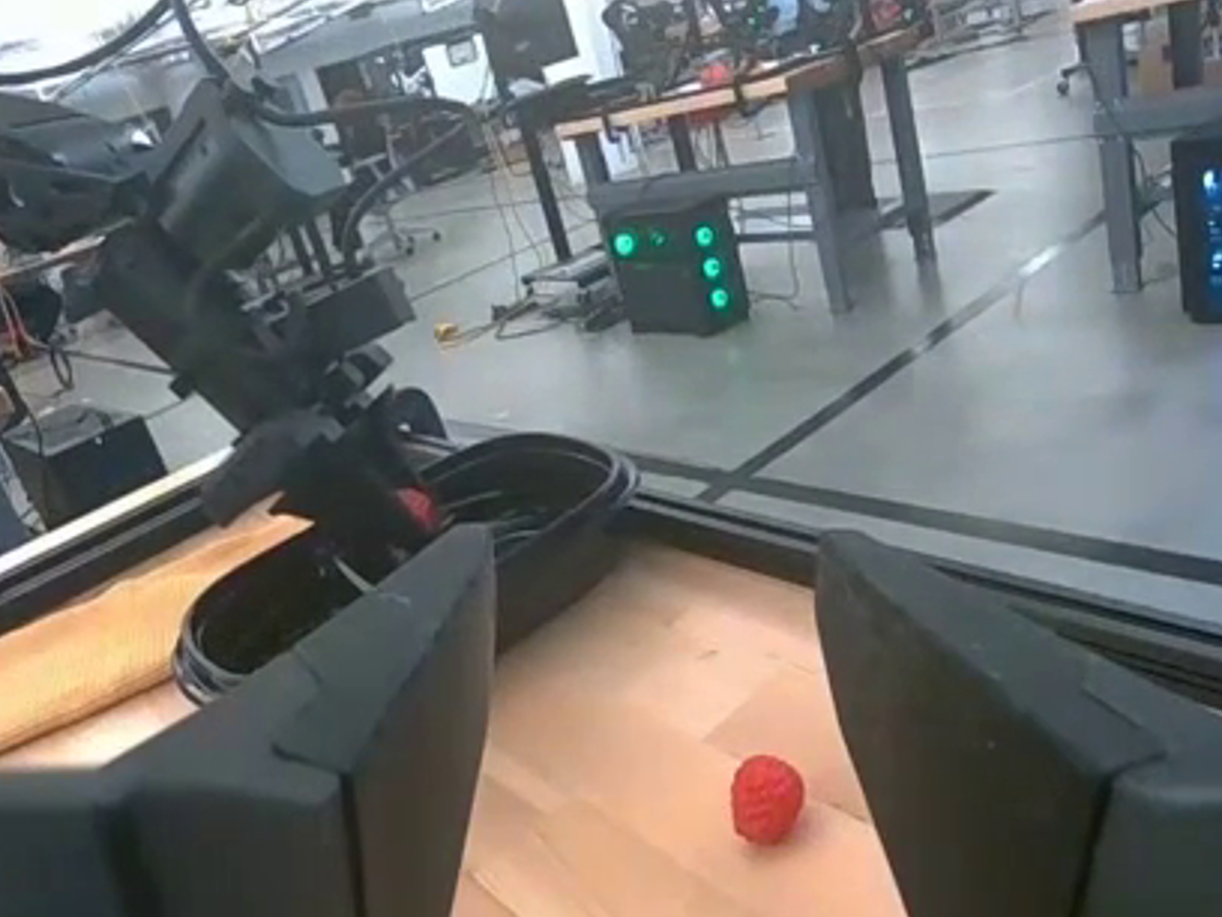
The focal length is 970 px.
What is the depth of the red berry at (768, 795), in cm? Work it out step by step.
Physical span ≈ 2.7 cm
Opposite edges: (768, 756), (768, 846)
Span in pixels = 846 - 756 = 90 px
Depth = focal length × physical span / span in pixels = 970 × 2.7 / 90 = 29.1 cm
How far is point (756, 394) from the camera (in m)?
2.869
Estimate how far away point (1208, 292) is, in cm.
248.4
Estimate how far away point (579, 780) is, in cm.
36.1
